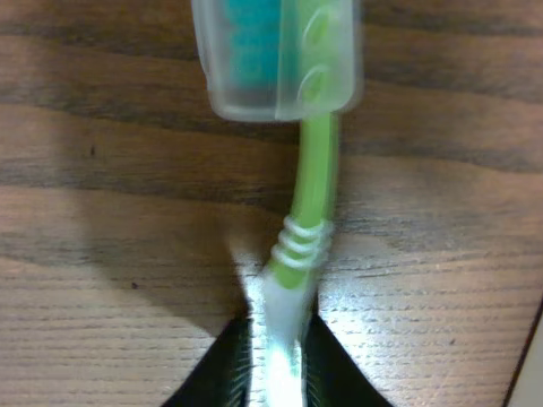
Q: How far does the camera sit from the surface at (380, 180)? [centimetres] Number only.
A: 8.2
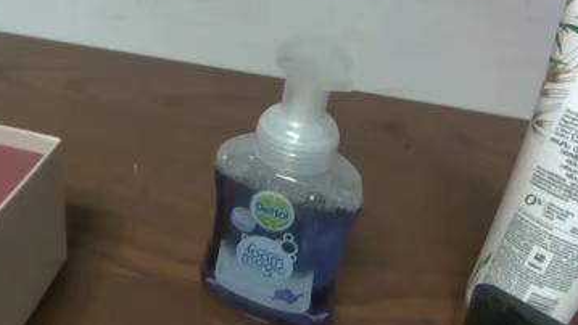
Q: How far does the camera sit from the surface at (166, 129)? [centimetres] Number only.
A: 47.8
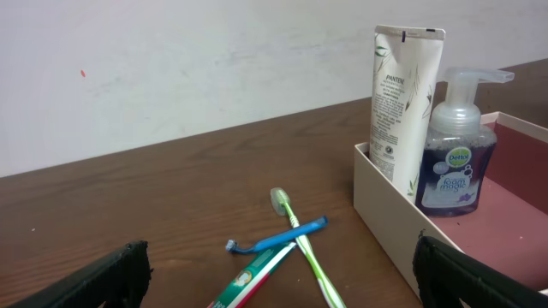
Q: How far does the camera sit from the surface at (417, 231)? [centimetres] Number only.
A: 22.1
